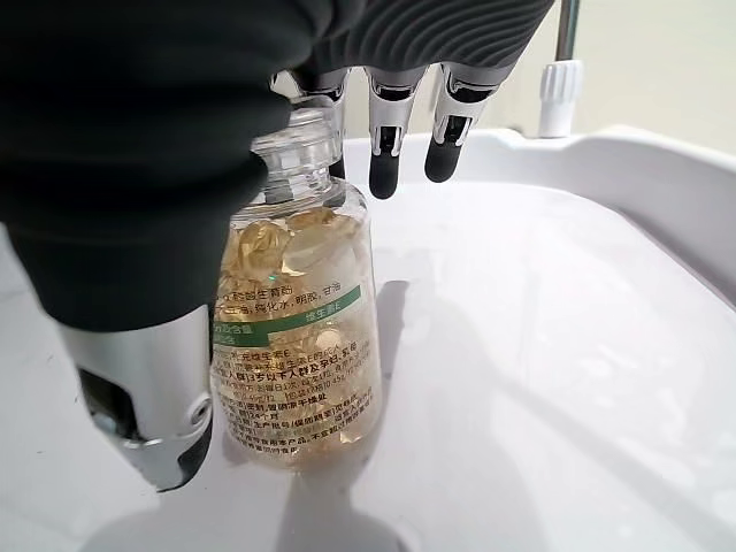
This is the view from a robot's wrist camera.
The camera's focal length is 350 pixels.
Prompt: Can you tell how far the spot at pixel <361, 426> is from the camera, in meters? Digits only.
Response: 0.110

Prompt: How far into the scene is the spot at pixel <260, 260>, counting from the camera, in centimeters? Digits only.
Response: 8.9

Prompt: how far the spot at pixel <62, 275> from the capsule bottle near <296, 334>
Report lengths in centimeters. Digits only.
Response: 5.6

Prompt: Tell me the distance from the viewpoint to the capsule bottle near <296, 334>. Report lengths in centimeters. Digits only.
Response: 9.6

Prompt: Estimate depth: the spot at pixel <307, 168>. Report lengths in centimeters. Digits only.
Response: 9.1

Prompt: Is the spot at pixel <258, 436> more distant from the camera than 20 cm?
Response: No

